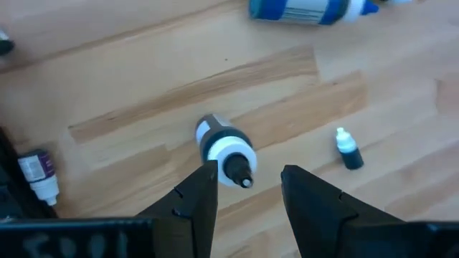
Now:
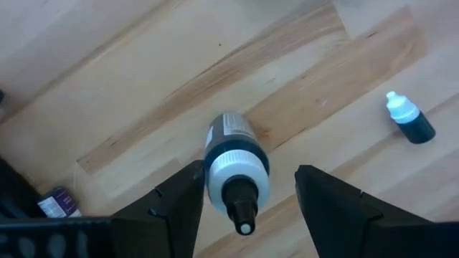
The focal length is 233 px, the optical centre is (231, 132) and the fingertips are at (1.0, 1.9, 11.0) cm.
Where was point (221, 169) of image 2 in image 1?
[223, 147]
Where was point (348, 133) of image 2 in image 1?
[305, 153]
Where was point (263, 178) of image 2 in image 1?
[253, 157]
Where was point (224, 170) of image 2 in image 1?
[226, 148]
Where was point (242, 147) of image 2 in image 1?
[238, 136]
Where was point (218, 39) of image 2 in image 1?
[225, 55]
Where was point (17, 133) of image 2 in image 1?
[14, 88]
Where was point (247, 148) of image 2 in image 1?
[242, 137]
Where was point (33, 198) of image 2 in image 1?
[11, 154]
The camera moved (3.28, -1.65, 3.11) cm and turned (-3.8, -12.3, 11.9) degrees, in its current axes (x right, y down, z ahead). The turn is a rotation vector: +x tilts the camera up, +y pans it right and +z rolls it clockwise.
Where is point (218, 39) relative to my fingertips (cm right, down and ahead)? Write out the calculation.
In image 1: (225, 55)
Lens distortion: small
Corrected for the turn = (225, 55) rotated by (3.8, 12.3, -11.9) degrees = (258, 34)
Shift in x = 258 - 218 = 40 px
Pixels from centre = 258 - 231 = 27 px
Depth = (focal length · move right - pixels from centre · move ahead) / shift = (233 · 3.28 - 27 · 3.11) / 40 = (764.24 - 83.97) / 40 = 680.27 / 40 = 17.0 cm
Right of the camera = (x - centre x) · depth / focal length = (218 - 231) · 17.0 / 233 = -0.9 cm
Down from the camera = (y - centre y) · depth / focal length = (39 - 132) · 17.0 / 233 = -6.8 cm
Offset = (right, down, depth) - fingertips = (-0.9, -6.8, 17.0) - (1.0, 1.9, 11.0) = (-1.9, -8.7, 6.0) cm
Between the fingers? no
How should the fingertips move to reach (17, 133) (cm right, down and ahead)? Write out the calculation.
In image 1: (14, 88)
Lens distortion: small
Corrected for the turn = (14, 88) rotated by (3.8, 12.3, -11.9) degrees = (87, 114)
Shift in x = 87 - 17 = 70 px
Pixels from centre = 87 - 231 = -144 px
Depth = (focal length · move right - pixels from centre · move ahead) / shift = (233 · 3.28 - (-144) · 3.11) / 70 = (764.24 - (-447.84)) / 70 = 1212.08 / 70 = 17.3 cm
Right of the camera ≈ -16.1 cm
Down from the camera ≈ 0.1 cm
Offset = (right, down, depth) - fingertips = (-16.1, 0.1, 17.3) - (1.0, 1.9, 11.0) = (-17.1, -1.8, 6.3) cm
Between the fingers? no
